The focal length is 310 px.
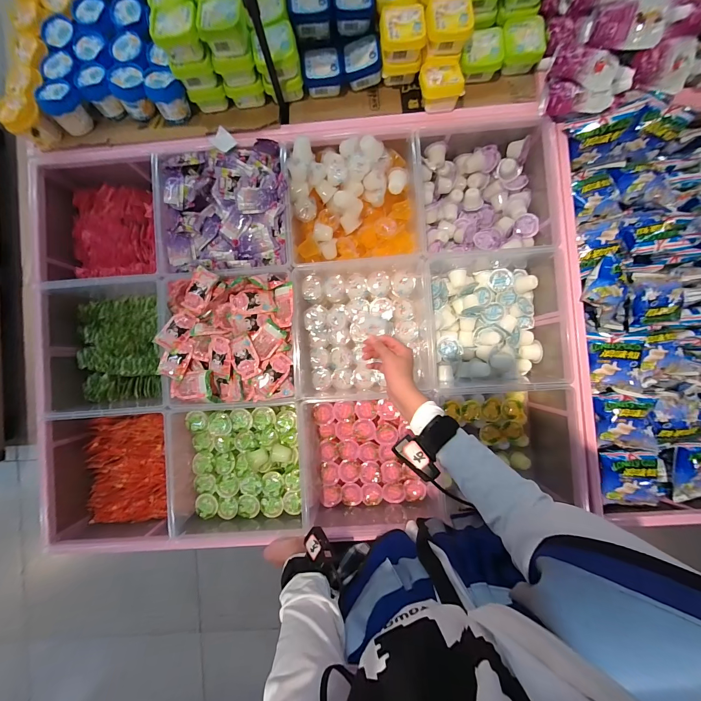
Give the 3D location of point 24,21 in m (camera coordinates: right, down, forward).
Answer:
(-0.593, -0.600, 0.566)

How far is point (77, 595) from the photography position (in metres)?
1.511

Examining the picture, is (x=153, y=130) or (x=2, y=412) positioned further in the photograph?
(x=2, y=412)

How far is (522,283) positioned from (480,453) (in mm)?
400

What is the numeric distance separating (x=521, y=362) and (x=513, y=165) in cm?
40.2

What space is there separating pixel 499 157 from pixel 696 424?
0.619 meters

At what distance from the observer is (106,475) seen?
0.669m

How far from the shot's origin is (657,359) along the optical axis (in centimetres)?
56.0

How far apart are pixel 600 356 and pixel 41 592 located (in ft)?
7.927

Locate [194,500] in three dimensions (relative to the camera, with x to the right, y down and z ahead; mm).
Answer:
(-329, 317, 654)

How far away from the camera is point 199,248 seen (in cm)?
61.1

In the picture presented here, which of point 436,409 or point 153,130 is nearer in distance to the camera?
point 436,409

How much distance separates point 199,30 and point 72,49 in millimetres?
294

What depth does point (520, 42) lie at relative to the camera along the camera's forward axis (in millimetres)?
548

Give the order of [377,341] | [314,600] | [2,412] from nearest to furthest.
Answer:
[314,600], [377,341], [2,412]

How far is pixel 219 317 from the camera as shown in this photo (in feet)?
1.854

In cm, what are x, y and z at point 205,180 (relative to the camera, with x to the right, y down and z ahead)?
(-28.6, -33.4, 61.0)

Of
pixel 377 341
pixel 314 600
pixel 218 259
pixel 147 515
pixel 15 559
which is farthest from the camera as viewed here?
pixel 15 559

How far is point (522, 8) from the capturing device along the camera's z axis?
546mm

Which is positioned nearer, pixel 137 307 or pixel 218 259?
pixel 218 259

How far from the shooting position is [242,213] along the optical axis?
593mm

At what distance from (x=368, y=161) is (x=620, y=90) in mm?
442

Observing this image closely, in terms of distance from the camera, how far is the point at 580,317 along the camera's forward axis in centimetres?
56.9
